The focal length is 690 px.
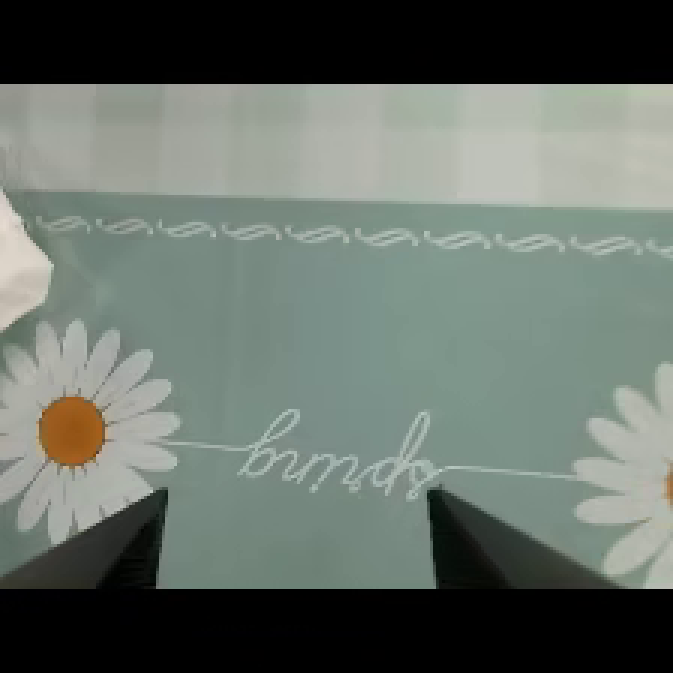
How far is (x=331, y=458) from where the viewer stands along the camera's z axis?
1.165ft

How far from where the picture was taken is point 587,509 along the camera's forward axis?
1.092ft

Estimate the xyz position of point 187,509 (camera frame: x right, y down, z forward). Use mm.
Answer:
(-56, 72, 367)

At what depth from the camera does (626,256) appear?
13.38 inches

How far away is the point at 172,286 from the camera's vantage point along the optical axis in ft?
1.227

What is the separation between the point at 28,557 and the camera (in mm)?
382

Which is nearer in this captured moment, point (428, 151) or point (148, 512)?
point (148, 512)

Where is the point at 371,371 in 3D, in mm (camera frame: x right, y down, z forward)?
(41, -1, 354)

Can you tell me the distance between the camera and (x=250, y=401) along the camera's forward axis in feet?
1.194

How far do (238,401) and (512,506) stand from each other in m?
0.148

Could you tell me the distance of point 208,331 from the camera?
370 mm

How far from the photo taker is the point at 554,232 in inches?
13.63

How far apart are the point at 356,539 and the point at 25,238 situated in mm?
239

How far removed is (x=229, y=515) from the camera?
1.192 feet

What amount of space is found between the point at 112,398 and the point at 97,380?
13mm

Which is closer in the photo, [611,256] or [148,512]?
[148,512]

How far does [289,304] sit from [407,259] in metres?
0.065

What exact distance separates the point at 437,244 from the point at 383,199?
37 millimetres

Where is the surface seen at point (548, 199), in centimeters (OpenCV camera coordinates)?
(12.9, -8.8, 34.8)

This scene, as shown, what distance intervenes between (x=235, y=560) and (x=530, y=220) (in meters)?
0.231
